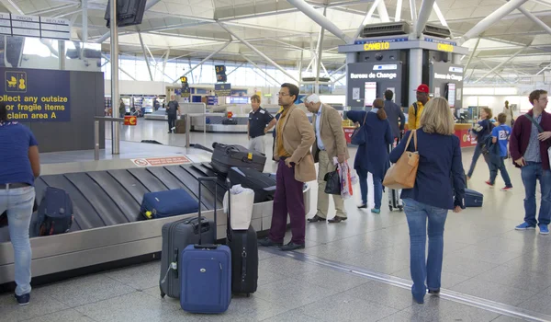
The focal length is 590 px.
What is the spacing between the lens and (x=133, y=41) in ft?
172

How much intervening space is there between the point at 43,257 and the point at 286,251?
2523mm

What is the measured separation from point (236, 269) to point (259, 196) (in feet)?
8.45

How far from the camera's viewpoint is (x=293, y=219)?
21.3 feet

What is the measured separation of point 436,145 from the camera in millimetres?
4695

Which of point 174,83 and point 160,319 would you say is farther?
point 174,83

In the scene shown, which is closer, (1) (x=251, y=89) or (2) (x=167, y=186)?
(2) (x=167, y=186)

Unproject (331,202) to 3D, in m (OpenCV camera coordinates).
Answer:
(0.95, 0.70, 9.95)

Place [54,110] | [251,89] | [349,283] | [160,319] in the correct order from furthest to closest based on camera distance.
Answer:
[251,89] → [54,110] → [349,283] → [160,319]

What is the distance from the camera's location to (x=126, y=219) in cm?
614

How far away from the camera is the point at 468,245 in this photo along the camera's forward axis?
6910mm

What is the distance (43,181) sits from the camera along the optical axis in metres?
6.27

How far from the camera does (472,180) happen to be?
1309 centimetres

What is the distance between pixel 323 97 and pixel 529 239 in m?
52.0

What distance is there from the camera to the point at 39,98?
8.70m

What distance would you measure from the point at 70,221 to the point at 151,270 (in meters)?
0.89

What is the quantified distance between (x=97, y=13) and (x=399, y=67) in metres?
25.7

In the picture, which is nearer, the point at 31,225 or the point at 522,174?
the point at 31,225

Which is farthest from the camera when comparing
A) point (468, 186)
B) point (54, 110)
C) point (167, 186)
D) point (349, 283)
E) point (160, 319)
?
point (468, 186)

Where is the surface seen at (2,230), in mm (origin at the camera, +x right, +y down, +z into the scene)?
(-2381, 604, 5168)

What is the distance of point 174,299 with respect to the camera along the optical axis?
4.79 m

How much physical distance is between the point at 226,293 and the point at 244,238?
1.88 feet

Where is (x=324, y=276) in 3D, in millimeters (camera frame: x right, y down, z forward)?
(459, 1077, 5543)
